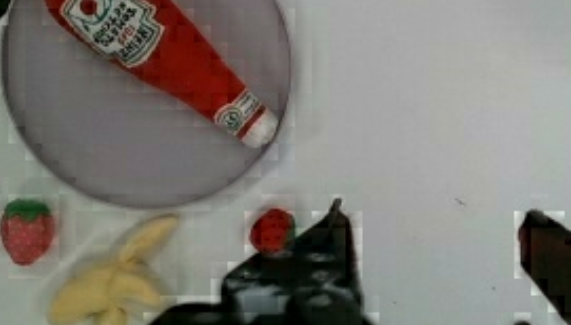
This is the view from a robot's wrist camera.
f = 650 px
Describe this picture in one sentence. A robot gripper reaches over a white surface that holds a plate with a red ketchup bottle on it, a peeled toy banana, a strawberry and another small red item.
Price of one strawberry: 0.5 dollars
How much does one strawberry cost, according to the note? 0.5 dollars
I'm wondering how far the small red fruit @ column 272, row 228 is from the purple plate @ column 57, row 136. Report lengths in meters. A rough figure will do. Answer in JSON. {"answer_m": 0.20}
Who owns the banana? Can't tell from the photo.
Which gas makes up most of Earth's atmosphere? Nitrogen
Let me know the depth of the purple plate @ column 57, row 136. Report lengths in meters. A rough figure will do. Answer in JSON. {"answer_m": 0.58}
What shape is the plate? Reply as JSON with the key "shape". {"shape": "round"}
